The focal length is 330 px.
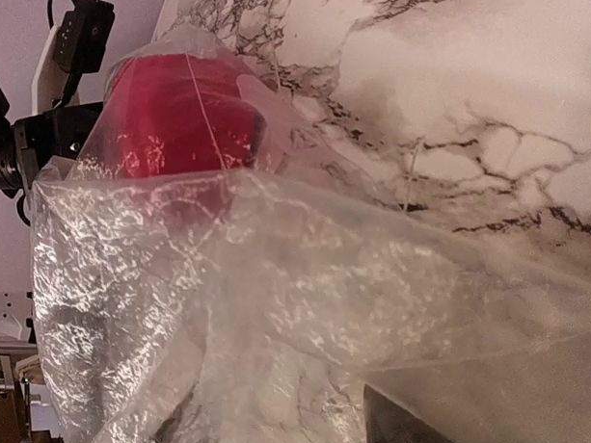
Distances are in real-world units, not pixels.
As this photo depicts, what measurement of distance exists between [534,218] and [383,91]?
0.063 m

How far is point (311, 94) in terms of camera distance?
13.1cm

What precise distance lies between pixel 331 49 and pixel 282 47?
1.51 inches

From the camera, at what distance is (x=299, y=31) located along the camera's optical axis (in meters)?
0.140

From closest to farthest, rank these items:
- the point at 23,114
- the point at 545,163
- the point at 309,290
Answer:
the point at 545,163 → the point at 309,290 → the point at 23,114

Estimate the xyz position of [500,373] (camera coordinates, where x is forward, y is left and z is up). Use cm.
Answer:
(6.6, -5.1, -3.8)

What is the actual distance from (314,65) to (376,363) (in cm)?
11.7

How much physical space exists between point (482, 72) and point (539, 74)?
17 millimetres

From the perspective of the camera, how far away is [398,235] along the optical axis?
3.73 inches

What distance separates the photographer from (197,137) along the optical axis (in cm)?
10.6

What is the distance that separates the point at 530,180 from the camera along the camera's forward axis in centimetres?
6.5

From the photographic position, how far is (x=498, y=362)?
0.221 feet

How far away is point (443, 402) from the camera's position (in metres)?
0.077

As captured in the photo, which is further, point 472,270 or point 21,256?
point 21,256

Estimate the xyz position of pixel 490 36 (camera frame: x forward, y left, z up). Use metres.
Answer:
(0.072, -0.055, 0.052)

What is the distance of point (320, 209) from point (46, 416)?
3898 millimetres

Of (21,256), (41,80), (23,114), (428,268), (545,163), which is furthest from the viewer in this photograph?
(21,256)

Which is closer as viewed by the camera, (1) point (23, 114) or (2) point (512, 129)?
(2) point (512, 129)

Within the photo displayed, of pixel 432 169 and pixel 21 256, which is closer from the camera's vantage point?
pixel 432 169

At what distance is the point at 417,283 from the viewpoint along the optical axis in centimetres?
8.9

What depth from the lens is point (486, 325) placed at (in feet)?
0.235

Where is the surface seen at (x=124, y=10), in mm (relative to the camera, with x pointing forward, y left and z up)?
(448, 297, 372)

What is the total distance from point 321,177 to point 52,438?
3.878m
